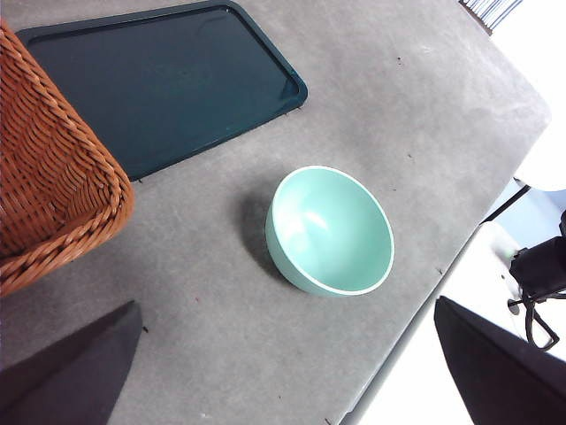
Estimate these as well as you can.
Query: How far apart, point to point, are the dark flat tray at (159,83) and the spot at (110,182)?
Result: 169 millimeters or so.
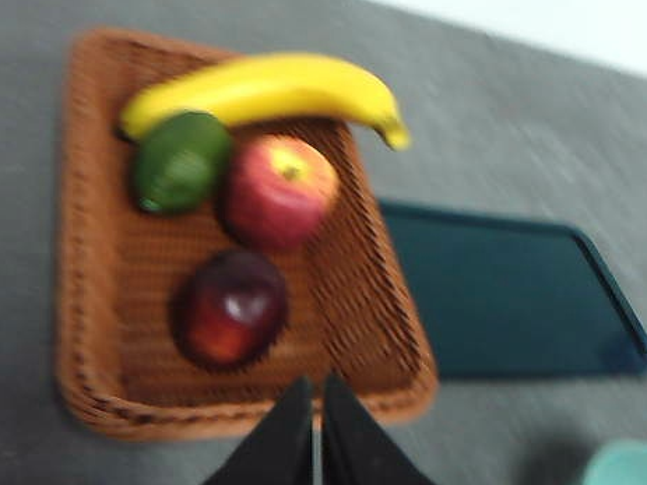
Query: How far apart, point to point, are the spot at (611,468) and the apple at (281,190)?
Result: 268 millimeters or so.
